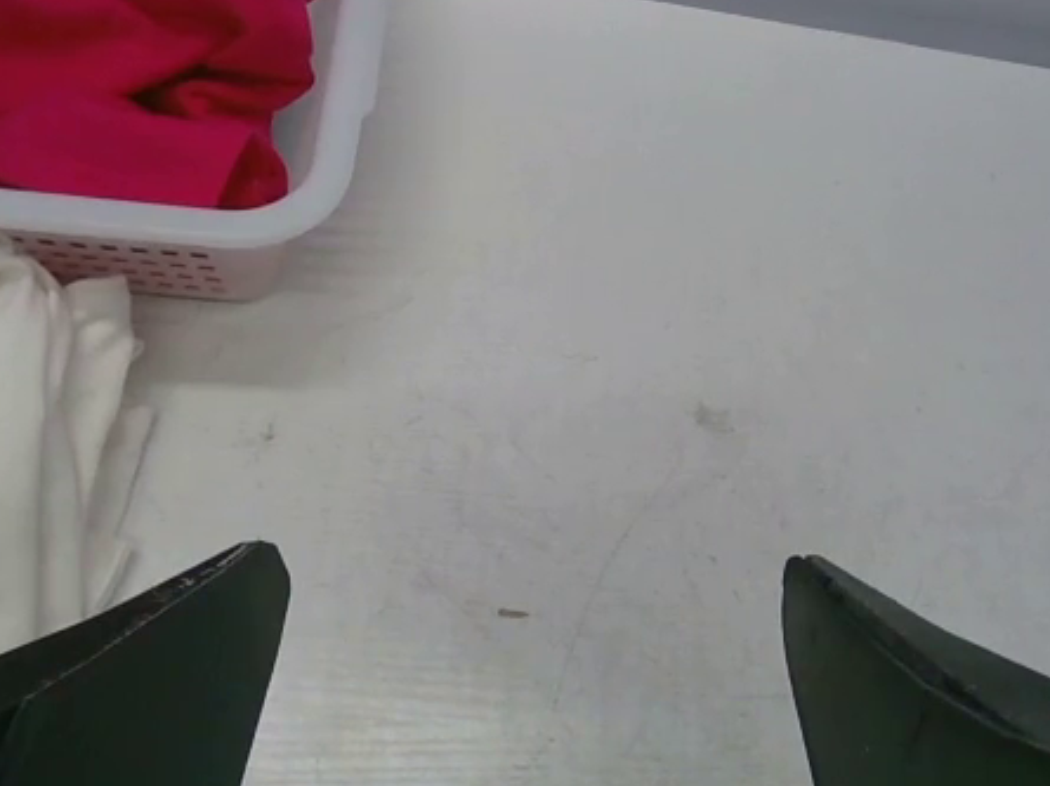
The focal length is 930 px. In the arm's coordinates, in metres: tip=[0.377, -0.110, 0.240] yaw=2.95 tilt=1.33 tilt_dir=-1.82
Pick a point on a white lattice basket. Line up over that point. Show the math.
White lattice basket: pixel (180, 237)
Where the gripper would land: (433, 755)
Error right in the picture ≈ -0.098 m
Error up in the picture ≈ 0.141 m
Picture right, in the arm's axes = (cos(yaw), sin(yaw)) = (cos(2.95), sin(2.95)) = (-0.982, 0.190)
Picture up, in the arm's axes = (-sin(yaw), cos(yaw)) = (-0.190, -0.982)
Move = error right * picture right + error up * picture up = -0.098 * (-0.982, 0.190) + 0.141 * (-0.190, -0.982) = (0.069, -0.157) m
Target = tip + move = (0.377, -0.110) + (0.069, -0.157) = (0.446, -0.267) m
Length of the move = sqrt(0.069^2 + (-0.157)^2) = 0.171 m
Lined up already (within 0.02 m)? 0.171 >= 0.02, so no
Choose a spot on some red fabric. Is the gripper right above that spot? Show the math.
Red fabric: pixel (97, 41)
Where the gripper would land: (433, 755)
Error right in the picture ≈ -0.143 m
Error up in the picture ≈ 0.230 m
Picture right, in the arm's axes = (cos(yaw), sin(yaw)) = (cos(2.95), sin(2.95)) = (-0.982, 0.190)
Picture up, in the arm's axes = (-sin(yaw), cos(yaw)) = (-0.190, -0.982)
Move = error right * picture right + error up * picture up = -0.143 * (-0.982, 0.190) + 0.230 * (-0.190, -0.982) = (0.097, -0.253) m
Target = tip + move = (0.377, -0.110) + (0.097, -0.253) = (0.474, -0.363) m
Length of the move = sqrt(0.097^2 + (-0.253)^2) = 0.271 m
Lined up (within 0.02 m)? 0.271 >= 0.02, so no
